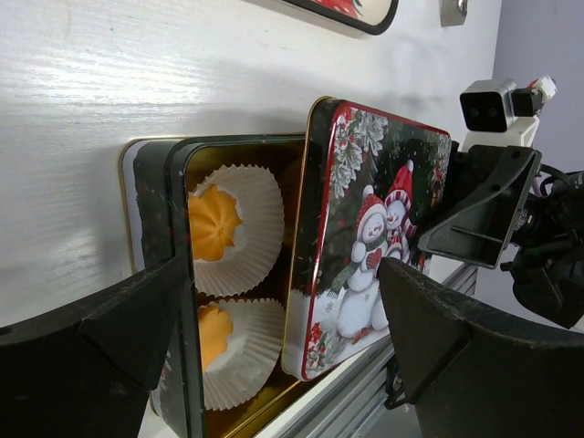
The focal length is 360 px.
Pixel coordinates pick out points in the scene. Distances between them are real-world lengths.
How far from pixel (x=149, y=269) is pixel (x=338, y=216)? 10.7 cm
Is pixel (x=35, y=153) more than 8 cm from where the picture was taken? yes
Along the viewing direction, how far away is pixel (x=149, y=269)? 12.6 cm
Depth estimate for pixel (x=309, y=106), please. 27.4 cm
